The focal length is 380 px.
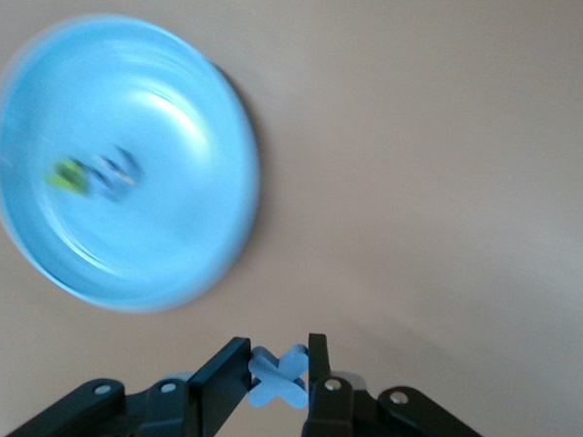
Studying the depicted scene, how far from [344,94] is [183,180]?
129 mm

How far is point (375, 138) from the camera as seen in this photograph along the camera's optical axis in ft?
0.843

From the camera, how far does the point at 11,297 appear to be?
1.065ft

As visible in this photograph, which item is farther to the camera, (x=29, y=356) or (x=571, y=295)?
(x=29, y=356)

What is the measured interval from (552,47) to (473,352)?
0.671 ft

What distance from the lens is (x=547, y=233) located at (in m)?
0.245

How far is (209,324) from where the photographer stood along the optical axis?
29.4 centimetres

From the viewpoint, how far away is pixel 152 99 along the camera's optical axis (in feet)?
0.912

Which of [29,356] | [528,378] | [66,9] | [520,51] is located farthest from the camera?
[29,356]

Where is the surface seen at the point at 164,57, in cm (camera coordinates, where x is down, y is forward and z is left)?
(-11.0, 26.4, 8.7)

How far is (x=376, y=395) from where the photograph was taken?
0.277m

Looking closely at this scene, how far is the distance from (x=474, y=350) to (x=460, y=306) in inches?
1.32

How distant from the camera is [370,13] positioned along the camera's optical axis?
24.9 centimetres

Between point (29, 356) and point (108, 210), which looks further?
point (29, 356)

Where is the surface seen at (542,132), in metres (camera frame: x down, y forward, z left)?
(-0.055, 0.238, -0.159)

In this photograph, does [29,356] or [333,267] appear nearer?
[333,267]

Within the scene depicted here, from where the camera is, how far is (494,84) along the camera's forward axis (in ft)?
0.788

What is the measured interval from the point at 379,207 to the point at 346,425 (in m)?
0.186

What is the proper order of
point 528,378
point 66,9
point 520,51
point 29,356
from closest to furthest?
point 520,51, point 528,378, point 66,9, point 29,356

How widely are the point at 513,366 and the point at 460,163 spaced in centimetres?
14.6

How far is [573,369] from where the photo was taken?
9.88 inches

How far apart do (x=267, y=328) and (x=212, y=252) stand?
2.79 inches

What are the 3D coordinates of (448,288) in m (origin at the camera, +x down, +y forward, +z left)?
(0.049, 0.260, -0.108)
